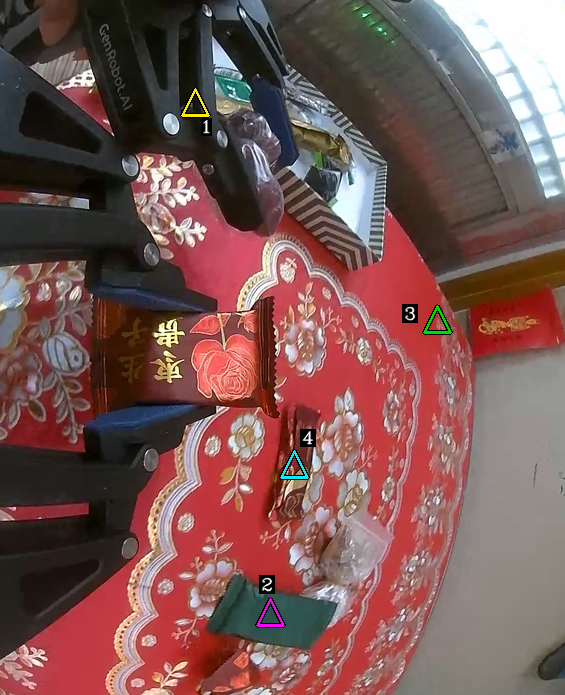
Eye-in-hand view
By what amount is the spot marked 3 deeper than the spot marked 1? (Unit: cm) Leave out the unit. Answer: 39.2
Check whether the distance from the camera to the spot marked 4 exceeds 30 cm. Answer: no
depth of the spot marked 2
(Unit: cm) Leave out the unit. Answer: 14.9
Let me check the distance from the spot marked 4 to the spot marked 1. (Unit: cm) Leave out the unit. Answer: 20.7
